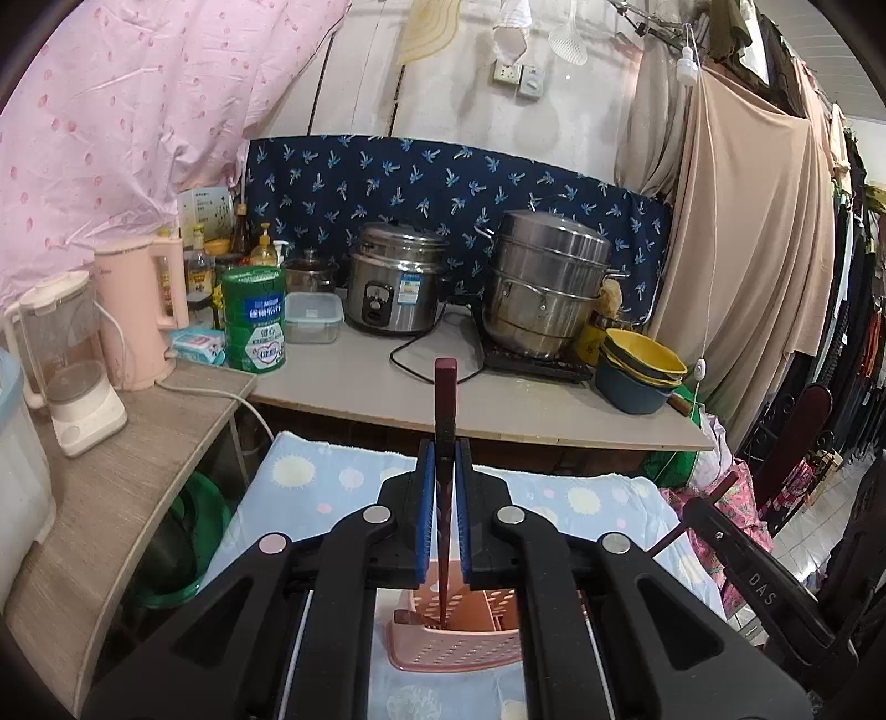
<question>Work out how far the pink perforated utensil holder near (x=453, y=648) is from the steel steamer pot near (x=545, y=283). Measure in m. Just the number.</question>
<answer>0.662</answer>
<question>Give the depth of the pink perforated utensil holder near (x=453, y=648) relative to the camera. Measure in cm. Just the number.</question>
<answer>18.9</answer>
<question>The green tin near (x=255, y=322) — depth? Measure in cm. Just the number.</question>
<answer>53.3</answer>
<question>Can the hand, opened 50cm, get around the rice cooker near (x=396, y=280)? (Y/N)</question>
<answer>Y.</answer>
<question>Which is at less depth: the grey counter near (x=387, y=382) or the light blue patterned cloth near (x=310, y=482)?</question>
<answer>light blue patterned cloth</answer>
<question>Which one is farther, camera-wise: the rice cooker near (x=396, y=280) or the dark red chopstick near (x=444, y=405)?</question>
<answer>rice cooker</answer>
